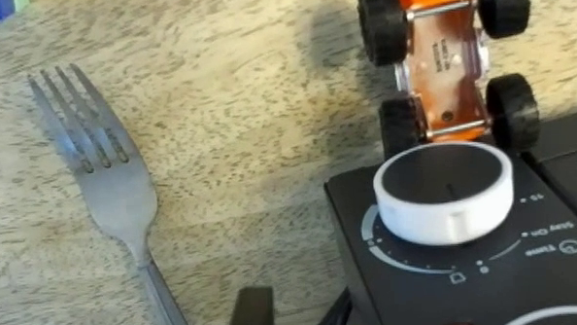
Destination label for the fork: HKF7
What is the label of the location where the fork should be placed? HKF7
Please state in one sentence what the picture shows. The picture shows a metal fork, an orange toy car with black wheels, and a black device with a white-rimmed knob on a wood-patterned surface.
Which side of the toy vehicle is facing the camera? Its underside
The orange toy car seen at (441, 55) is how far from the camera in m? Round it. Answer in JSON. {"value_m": 0.25}
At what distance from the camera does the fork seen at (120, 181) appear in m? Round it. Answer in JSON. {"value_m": 0.28}
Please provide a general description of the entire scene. A metal fork lies on the left side of a light, wood-patterned surface. On the right is a black device with a round white-rimmed knob and printed markings, and an orange toy car with black wheels is beside it, showing its underside. A small part of a blue and green item is visible in the upper left corner.
